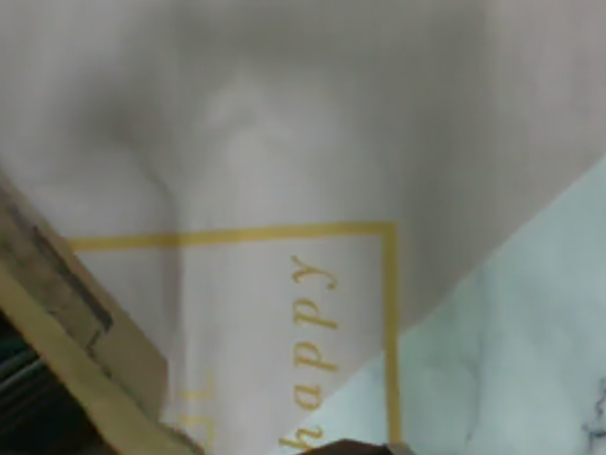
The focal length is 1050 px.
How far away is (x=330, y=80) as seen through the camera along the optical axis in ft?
1.377

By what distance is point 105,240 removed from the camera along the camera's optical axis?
415 millimetres

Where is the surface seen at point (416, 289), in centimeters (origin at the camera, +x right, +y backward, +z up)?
(4.5, -43.1, -2.4)

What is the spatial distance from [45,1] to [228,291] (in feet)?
0.450

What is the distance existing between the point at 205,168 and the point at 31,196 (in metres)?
0.071

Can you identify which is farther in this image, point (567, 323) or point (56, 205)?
point (567, 323)

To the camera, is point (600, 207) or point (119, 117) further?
point (600, 207)

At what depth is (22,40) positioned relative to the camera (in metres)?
0.404

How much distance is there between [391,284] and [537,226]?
63mm

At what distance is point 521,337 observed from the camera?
17.23 inches

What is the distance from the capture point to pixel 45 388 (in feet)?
1.214

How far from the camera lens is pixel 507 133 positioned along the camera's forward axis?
0.430 meters

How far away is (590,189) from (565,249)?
0.086 ft

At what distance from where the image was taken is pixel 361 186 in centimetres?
42.5

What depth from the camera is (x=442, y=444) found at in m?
0.437

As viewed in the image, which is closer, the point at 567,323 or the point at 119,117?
the point at 119,117

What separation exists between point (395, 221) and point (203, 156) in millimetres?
82

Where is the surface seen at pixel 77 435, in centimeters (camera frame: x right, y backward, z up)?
(-8.4, -38.8, -7.7)

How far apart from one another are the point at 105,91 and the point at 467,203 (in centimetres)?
15.2

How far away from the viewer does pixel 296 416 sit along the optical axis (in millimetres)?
429

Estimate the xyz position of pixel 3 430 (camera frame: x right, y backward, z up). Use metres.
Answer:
(-0.108, -0.377, -0.074)
